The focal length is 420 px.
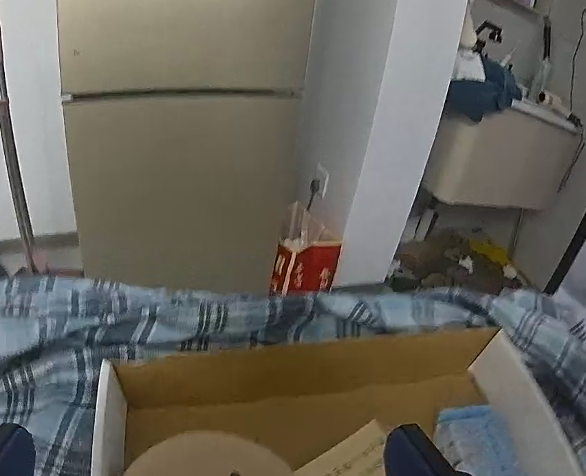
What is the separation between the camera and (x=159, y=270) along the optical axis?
1.085 metres

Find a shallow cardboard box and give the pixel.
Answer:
(107, 460)

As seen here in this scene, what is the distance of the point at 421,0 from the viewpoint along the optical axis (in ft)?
3.208

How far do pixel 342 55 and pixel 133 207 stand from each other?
2.620 ft

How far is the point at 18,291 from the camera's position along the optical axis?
216 millimetres

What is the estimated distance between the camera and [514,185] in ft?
4.859

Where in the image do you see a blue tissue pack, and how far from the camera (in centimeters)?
(485, 446), 19.7 centimeters

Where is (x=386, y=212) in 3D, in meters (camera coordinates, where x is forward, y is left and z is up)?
(1.365, -0.309, 0.088)

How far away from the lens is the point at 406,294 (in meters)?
0.287

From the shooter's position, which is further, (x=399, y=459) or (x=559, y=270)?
(x=559, y=270)

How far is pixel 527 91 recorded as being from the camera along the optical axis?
1691 millimetres

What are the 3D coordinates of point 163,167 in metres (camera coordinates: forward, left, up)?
(0.922, 0.288, 0.167)

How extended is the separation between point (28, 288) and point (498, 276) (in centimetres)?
207.3

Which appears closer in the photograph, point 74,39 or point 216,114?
point 74,39

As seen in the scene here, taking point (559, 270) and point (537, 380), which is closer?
point (537, 380)

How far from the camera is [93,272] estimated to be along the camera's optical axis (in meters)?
1.017

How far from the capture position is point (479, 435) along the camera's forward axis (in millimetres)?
203

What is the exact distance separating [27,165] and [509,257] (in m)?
2.285

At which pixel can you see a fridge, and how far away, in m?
(183,69), 0.815 m

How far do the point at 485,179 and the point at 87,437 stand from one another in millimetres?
1499
